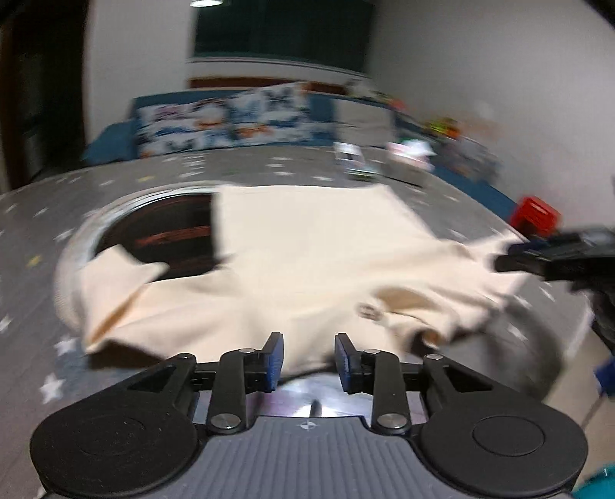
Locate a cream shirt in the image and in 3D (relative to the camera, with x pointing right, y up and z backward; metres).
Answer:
(307, 249), at (-0.002, 0.022, -0.308)

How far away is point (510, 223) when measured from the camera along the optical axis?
1.511m

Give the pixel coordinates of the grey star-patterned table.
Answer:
(38, 215)

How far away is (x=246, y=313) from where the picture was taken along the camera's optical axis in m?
0.224

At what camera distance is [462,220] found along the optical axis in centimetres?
45.6

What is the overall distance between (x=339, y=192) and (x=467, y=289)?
24.9 cm

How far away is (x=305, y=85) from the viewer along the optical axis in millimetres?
1816

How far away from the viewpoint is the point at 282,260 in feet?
0.936

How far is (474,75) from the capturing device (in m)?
1.654

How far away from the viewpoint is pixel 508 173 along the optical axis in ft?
5.593

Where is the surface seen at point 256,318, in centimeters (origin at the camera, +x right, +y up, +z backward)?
(-4.2, -3.8, -22.0)

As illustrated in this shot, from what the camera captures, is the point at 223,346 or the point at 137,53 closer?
the point at 223,346

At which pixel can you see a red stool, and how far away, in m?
[534, 215], 1.346 m

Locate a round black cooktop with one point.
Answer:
[161, 234]

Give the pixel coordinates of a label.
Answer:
(368, 310)

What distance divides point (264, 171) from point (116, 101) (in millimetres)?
1844

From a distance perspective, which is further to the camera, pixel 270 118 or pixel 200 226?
pixel 270 118

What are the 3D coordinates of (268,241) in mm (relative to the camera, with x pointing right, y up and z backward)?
(-44, 31, -309)

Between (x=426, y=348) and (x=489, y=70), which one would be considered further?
(x=489, y=70)

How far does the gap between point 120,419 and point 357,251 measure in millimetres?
289

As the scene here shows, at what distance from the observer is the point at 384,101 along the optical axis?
2308mm

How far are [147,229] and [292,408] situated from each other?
0.904ft
